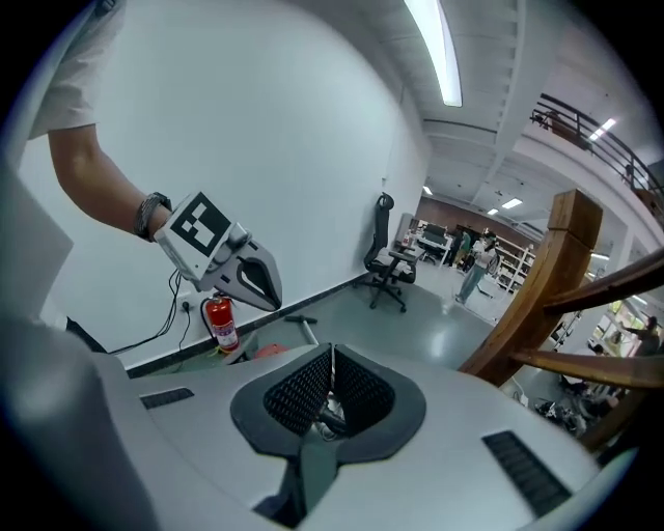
Input: How far away does the spot at pixel column 200, row 222 sit from the point where this was shot? [m]
Output: 0.13 m
Input: Which is nearer to the camera, would you say: the spot at pixel column 381, row 208 or the spot at pixel column 458, row 166?
Output: the spot at pixel column 381, row 208
Input: Which object lies further away from the lens, the spot at pixel column 363, row 318 or the spot at pixel column 285, row 338?
Output: the spot at pixel column 363, row 318
Input: Tell me: the spot at pixel column 396, row 341 or the spot at pixel column 229, row 336, which is nearer the camera?
Output: the spot at pixel column 229, row 336
Input: What is the Euclidean distance between the spot at pixel column 381, row 208 and the spot at pixel column 229, row 336? [m]
Output: 1.68 m
Input: How distant is the spot at pixel column 363, row 318 from the spot at pixel column 458, row 166? [m]
Output: 4.03 m
